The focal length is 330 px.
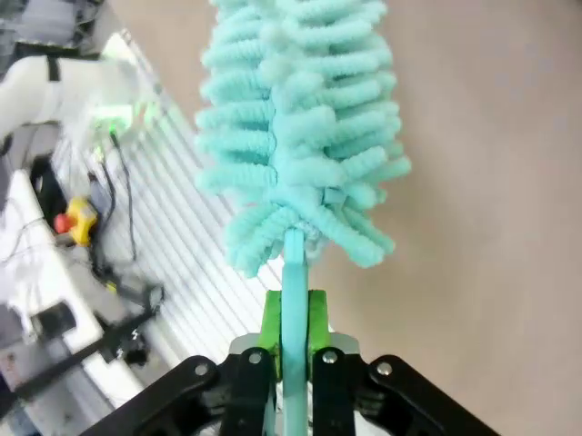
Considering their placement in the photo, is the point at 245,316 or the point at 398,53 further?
the point at 245,316

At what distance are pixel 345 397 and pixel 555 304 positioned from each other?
12.08 inches

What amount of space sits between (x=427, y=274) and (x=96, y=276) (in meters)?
0.740

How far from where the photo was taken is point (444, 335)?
30.5 cm

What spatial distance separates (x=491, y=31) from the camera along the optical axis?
223mm

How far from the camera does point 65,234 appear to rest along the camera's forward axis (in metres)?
0.677

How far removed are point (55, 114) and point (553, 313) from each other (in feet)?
2.480

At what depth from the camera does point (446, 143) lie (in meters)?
0.268

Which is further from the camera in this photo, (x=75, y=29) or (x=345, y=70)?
(x=75, y=29)

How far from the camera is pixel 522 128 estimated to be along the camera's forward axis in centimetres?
23.5

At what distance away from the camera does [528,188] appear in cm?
24.5

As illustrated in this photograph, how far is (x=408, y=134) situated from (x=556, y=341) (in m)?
0.274

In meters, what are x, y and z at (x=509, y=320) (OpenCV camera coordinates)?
(0.222, 0.097, 0.274)

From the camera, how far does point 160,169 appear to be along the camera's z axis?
0.591 m

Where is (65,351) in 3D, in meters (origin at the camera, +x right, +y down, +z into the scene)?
(-0.611, 0.344, 0.692)

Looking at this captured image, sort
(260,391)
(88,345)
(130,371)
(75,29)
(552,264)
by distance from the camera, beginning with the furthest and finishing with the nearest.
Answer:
(75,29), (130,371), (88,345), (552,264), (260,391)

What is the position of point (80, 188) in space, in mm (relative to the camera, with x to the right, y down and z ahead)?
(-529, -91, 701)

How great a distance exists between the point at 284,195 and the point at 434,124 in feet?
0.736

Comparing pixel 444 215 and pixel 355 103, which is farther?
pixel 444 215

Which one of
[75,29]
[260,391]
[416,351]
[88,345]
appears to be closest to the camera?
[260,391]

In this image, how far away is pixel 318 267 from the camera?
0.343 meters

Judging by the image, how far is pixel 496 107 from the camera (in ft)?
0.790

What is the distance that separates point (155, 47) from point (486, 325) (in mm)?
513
